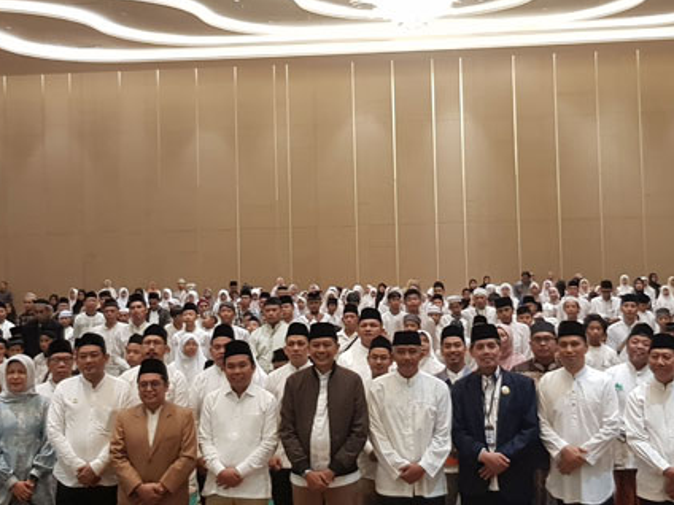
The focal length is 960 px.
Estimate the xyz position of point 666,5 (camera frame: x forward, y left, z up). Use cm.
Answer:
(1467, -501, 376)

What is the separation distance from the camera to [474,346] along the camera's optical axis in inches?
205

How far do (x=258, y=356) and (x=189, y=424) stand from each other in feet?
15.9

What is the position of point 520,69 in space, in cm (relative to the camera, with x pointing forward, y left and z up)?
(2014, -383, 384)

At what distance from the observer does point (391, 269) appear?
66.1ft

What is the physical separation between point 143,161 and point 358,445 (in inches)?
640

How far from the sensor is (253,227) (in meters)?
20.4

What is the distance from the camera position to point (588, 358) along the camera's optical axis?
721 centimetres

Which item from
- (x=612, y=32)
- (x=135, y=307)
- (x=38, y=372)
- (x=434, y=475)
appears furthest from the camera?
(x=612, y=32)

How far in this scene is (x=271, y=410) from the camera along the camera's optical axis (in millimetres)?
5223

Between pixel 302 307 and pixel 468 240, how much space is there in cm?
687

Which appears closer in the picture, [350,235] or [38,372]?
[38,372]

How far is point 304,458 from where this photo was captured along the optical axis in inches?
203

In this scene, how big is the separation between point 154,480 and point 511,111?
53.1 ft

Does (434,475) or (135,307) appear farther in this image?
(135,307)

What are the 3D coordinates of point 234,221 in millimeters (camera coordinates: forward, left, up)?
(20393, 2176, 657)

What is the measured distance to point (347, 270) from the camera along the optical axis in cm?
2027

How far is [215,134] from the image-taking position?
805 inches

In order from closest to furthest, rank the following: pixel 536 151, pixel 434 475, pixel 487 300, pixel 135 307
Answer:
pixel 434 475 < pixel 135 307 < pixel 487 300 < pixel 536 151

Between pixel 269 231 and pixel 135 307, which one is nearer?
pixel 135 307

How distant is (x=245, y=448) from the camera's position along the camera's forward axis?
520 centimetres

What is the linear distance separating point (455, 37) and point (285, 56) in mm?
2973

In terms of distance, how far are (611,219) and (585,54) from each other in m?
3.46
